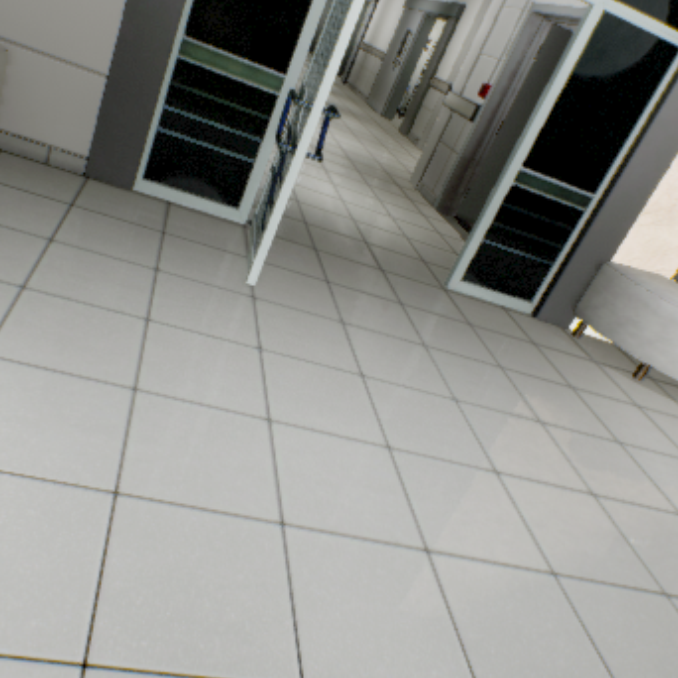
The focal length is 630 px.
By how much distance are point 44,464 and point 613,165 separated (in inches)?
159

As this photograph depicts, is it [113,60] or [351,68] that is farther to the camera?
[351,68]

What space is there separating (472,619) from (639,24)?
12.0 feet

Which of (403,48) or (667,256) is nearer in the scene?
(667,256)

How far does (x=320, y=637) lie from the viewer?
1.67 meters

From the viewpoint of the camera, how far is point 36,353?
214 centimetres

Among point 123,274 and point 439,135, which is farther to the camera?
point 439,135

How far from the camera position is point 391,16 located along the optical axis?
1427 centimetres

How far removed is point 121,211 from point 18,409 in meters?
1.87

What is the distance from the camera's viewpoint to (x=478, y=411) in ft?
10.3

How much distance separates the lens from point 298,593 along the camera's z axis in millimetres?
1761

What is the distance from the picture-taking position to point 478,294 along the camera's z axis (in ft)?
15.4

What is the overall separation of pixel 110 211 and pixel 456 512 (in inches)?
94.5

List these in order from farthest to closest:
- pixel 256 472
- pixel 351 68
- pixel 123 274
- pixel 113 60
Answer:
pixel 351 68, pixel 113 60, pixel 123 274, pixel 256 472

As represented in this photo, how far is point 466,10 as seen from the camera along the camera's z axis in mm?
10414

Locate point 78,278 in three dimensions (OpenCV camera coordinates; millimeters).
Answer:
(-1137, -269, 2674)

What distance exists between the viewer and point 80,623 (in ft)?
4.70

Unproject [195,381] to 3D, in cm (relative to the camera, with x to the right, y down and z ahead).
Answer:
(-55, 15, 239)

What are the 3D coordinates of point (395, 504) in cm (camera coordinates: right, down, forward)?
(19, 56, 226)

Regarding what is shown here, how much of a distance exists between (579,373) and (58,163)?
11.4 feet

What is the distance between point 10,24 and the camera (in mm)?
3248

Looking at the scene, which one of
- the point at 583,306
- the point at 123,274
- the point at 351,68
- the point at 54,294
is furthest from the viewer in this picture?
the point at 351,68

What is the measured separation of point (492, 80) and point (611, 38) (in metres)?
2.58
